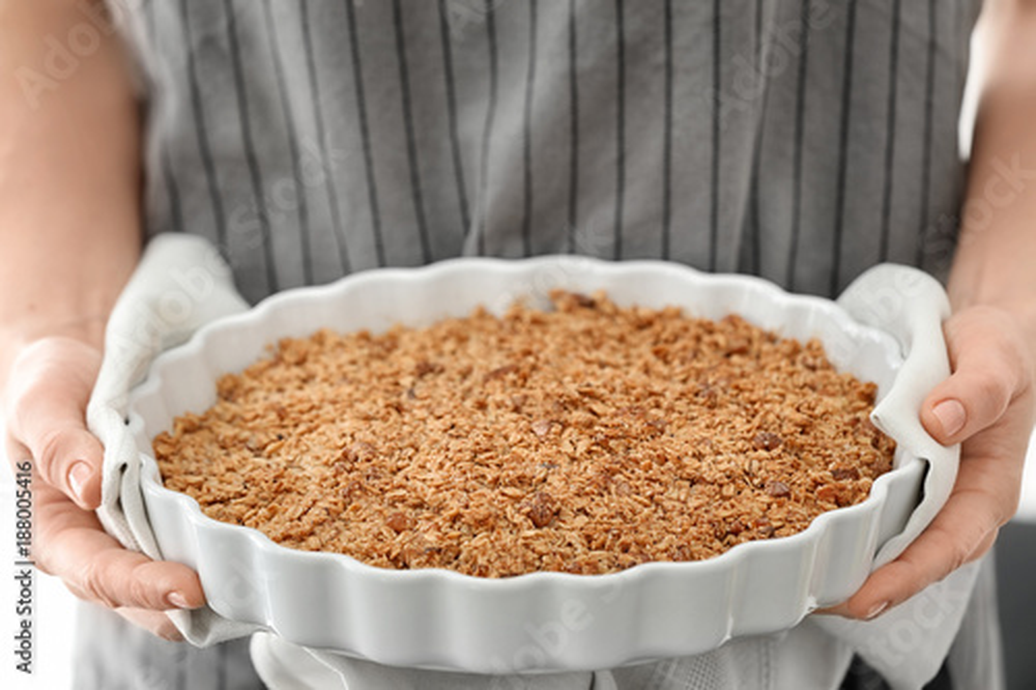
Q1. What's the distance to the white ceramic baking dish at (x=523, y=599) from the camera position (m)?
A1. Estimated at 0.526 meters.

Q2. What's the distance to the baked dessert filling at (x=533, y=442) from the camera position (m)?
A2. Estimated at 0.606 meters.

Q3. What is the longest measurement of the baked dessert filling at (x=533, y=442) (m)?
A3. 0.270 meters, roughly.

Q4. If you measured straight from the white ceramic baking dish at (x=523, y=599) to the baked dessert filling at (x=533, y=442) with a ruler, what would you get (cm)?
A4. Just about 9.1 centimeters.

